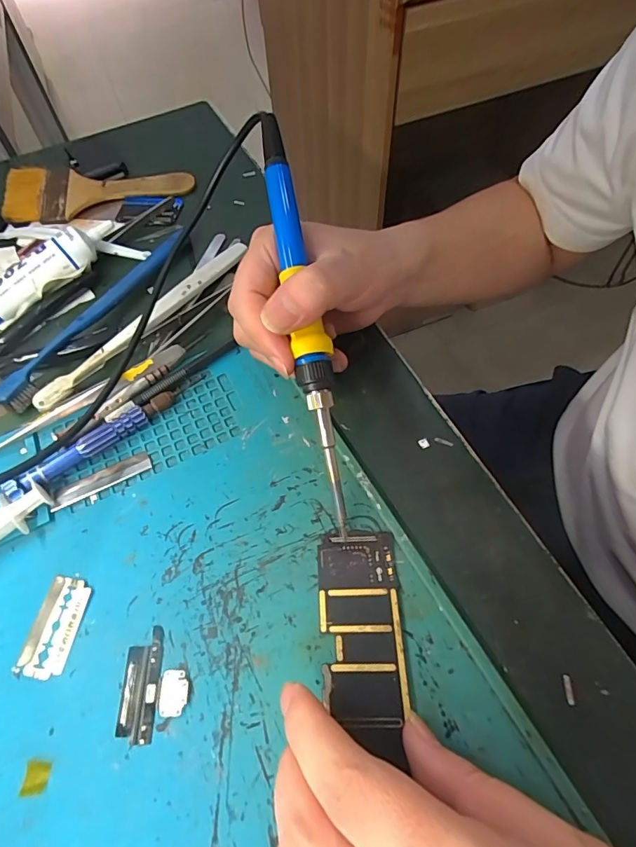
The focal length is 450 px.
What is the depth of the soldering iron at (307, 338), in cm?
22.5
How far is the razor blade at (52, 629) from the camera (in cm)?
21.1
